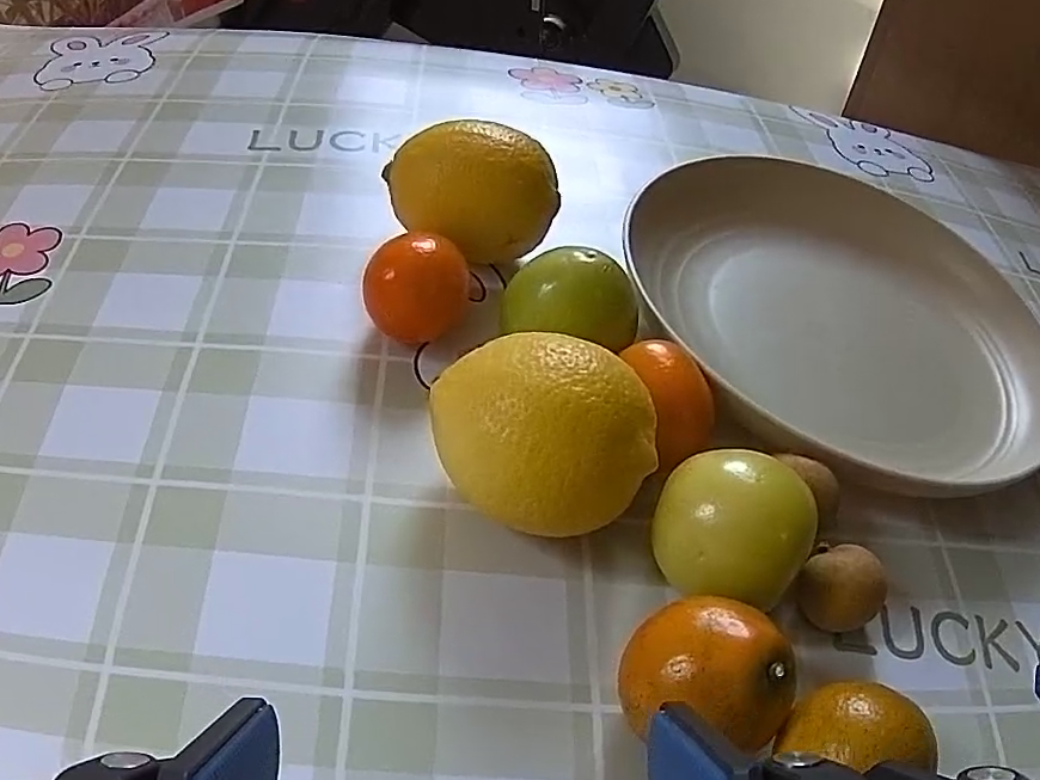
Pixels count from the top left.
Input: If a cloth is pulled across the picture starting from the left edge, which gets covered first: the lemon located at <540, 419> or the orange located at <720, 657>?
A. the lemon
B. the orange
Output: A
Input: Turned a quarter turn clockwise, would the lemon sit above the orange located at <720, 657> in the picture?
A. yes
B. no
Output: A
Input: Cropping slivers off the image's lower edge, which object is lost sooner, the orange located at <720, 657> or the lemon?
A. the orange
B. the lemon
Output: A
